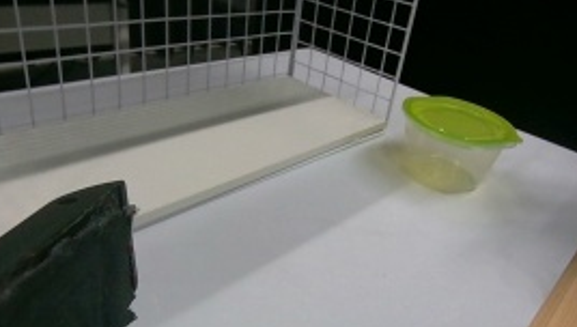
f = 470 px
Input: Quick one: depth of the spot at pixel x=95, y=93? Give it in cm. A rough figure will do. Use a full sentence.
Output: In camera coordinates, the spot at pixel x=95, y=93 has a depth of 49 centimetres.
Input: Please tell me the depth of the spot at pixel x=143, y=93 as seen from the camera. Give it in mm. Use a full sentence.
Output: The distance from the camera to the spot at pixel x=143, y=93 is 496 millimetres.
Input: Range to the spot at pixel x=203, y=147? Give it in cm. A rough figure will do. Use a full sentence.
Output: The z-distance from the camera to the spot at pixel x=203, y=147 is 42 centimetres.
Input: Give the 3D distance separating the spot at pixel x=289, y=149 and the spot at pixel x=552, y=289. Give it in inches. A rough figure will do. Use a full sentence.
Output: Going straight from the spot at pixel x=289, y=149 to the spot at pixel x=552, y=289 covers 10 inches.
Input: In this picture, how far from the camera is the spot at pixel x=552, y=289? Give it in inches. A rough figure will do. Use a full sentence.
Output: The estimated depth of the spot at pixel x=552, y=289 from the camera is 13 inches.
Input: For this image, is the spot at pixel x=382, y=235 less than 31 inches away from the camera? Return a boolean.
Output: True
